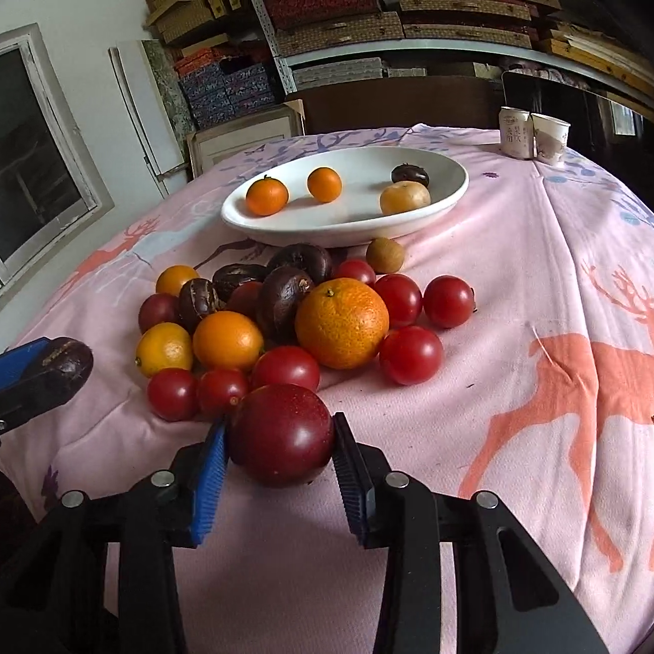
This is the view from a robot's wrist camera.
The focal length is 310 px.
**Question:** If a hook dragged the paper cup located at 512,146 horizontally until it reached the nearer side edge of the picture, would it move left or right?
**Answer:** right

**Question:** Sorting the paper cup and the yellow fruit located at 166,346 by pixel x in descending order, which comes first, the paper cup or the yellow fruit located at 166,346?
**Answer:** the paper cup

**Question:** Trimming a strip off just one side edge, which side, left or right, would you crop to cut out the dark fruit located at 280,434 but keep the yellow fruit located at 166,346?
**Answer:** right

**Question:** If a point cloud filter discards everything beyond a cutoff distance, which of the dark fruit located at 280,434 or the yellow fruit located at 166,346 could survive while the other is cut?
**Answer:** the dark fruit

